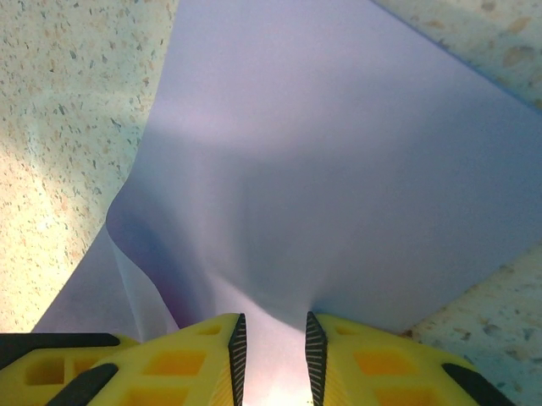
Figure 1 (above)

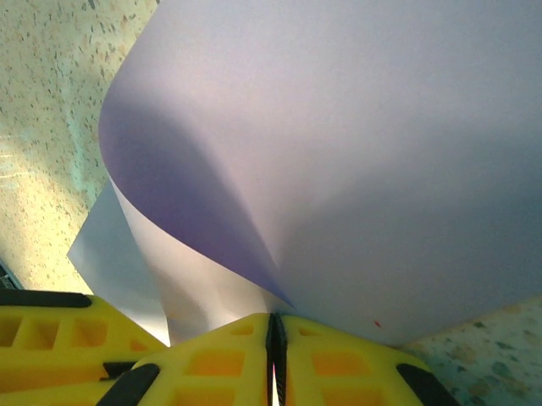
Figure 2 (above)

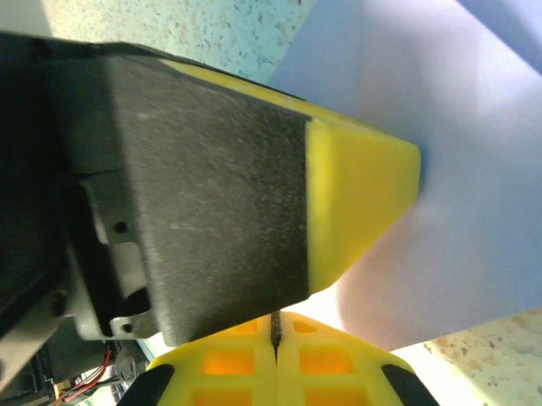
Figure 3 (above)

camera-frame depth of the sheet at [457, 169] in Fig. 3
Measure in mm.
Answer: 78 millimeters.
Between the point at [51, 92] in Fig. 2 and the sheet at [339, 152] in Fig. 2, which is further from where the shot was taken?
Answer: The point at [51, 92] in Fig. 2.
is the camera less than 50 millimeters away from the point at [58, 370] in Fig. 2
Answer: No.
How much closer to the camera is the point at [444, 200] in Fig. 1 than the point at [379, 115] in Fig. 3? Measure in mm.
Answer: 25 millimeters.
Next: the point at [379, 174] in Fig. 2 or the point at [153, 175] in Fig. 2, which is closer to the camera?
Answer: The point at [379, 174] in Fig. 2.
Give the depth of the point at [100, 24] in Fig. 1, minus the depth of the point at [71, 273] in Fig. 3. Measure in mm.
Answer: 43 millimeters.
